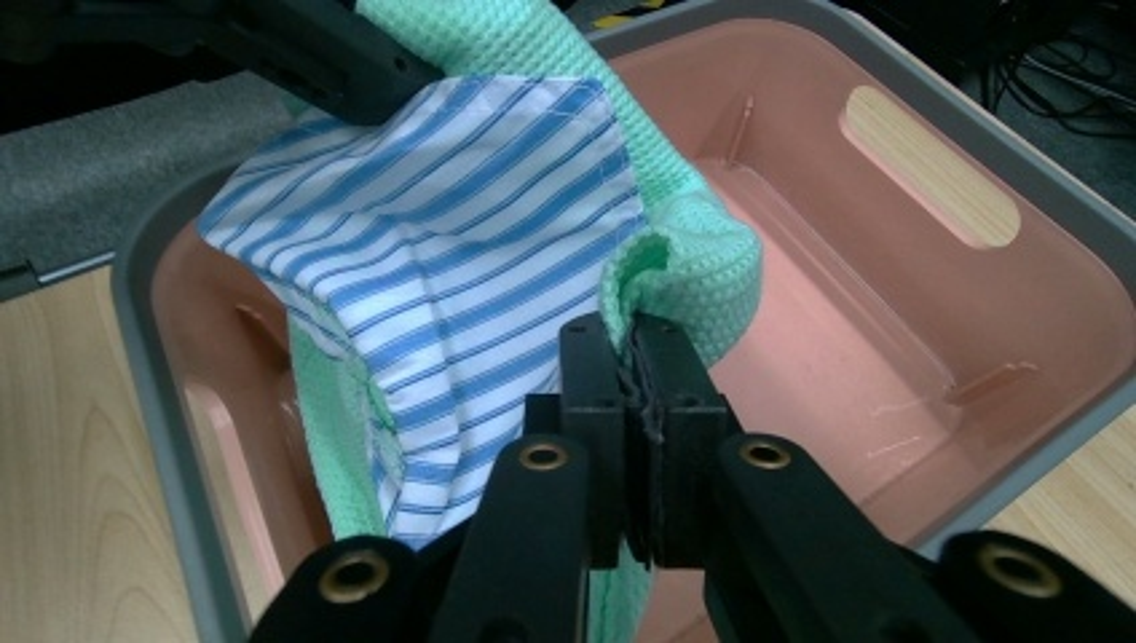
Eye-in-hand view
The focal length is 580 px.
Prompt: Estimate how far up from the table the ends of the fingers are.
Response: Around 12.4 cm

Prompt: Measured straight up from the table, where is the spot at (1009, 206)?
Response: Around 7.4 cm

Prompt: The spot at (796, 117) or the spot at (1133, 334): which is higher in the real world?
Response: The spot at (1133, 334)

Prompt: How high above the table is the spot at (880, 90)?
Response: Around 7.7 cm

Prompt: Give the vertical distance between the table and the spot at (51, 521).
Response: Around 0.0 cm

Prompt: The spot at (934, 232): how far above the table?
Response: Around 4.8 cm

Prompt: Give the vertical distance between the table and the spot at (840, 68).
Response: Around 7.5 cm

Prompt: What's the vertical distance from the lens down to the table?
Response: Around 22.5 cm

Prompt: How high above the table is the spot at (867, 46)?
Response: Around 8.6 cm

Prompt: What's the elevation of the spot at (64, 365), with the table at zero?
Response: Around 0.0 cm

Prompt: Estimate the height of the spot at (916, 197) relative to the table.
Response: Around 5.4 cm

